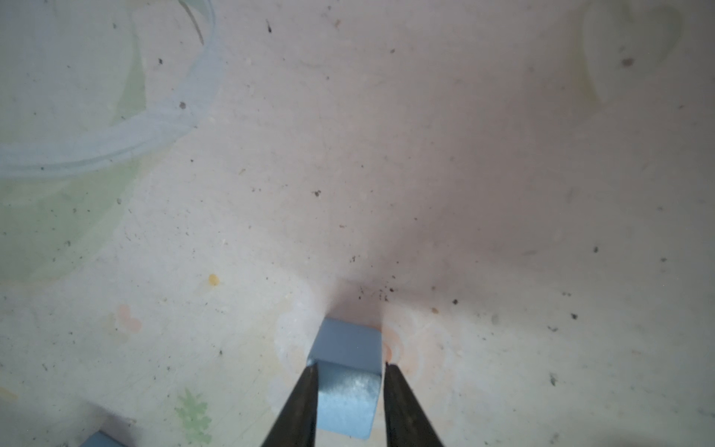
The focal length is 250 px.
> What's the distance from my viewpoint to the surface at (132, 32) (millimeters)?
Around 112 millimeters.
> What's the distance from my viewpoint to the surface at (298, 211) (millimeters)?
Around 118 millimeters.
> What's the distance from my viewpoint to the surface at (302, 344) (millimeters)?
Around 130 millimeters.
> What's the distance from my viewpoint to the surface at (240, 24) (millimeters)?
Around 106 millimeters.
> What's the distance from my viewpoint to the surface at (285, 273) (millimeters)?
Around 124 millimeters.
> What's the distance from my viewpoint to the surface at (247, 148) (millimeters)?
Around 115 millimeters.
